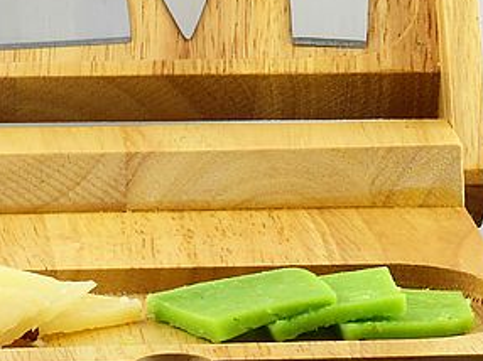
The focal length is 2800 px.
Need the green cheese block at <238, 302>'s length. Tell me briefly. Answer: Probably 0.047 meters.
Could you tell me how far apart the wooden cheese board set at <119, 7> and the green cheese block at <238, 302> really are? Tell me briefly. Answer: That's roughly 0.156 meters.
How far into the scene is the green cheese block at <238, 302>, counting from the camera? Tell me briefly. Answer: I'd estimate 0.697 meters.
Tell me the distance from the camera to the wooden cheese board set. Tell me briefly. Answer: 0.831 meters, roughly.
